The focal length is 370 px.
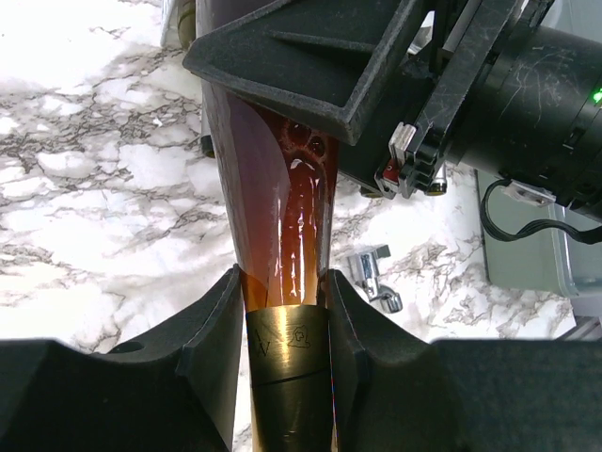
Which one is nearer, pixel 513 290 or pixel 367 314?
pixel 367 314

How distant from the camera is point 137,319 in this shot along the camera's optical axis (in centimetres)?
30.9

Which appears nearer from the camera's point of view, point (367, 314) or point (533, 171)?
point (367, 314)

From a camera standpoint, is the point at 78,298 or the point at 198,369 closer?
the point at 198,369

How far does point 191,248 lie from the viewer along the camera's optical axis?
339mm

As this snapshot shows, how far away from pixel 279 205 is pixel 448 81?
71mm

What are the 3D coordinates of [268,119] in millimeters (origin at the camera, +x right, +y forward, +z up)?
(-13, 140, 42)

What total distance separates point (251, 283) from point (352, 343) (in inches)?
2.51

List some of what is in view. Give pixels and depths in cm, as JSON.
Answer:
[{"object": "gold foil", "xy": [287, 367], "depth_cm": 12.4}]

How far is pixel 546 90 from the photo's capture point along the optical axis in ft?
0.40

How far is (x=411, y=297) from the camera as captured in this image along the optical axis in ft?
1.53

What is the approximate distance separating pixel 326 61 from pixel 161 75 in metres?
0.28

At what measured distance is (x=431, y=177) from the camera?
0.518ft

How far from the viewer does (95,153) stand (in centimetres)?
30.9

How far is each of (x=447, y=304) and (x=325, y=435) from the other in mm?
422

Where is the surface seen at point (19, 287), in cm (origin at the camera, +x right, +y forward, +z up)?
(-21.2, 27.2, -4.3)

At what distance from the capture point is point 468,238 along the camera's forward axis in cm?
54.0

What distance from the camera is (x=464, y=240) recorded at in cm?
53.5
